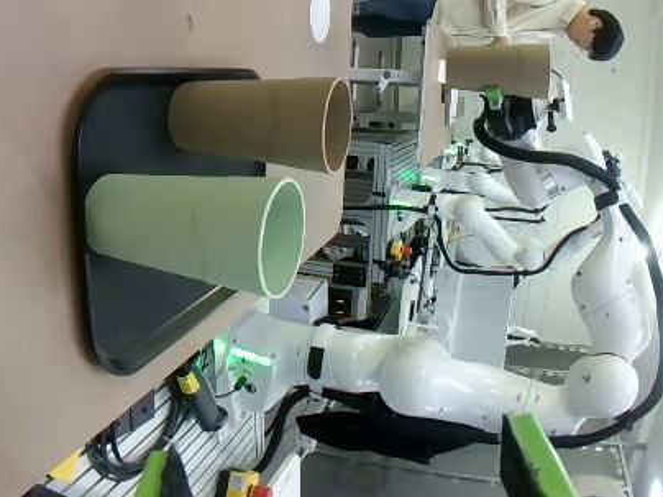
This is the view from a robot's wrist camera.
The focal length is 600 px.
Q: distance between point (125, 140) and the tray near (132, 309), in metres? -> 0.153m
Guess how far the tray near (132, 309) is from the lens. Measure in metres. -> 0.519m
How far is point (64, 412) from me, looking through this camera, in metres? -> 0.444m
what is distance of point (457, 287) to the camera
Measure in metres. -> 2.614m
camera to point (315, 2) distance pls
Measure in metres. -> 0.864m
